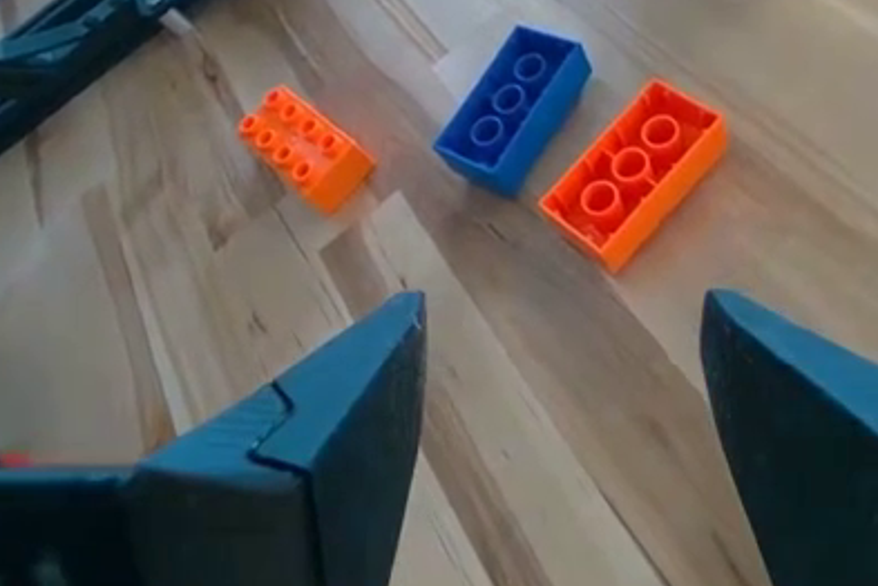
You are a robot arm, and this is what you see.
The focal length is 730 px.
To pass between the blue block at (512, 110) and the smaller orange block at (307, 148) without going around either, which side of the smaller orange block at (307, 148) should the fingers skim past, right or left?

right

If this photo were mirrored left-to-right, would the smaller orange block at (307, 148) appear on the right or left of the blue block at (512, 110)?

right

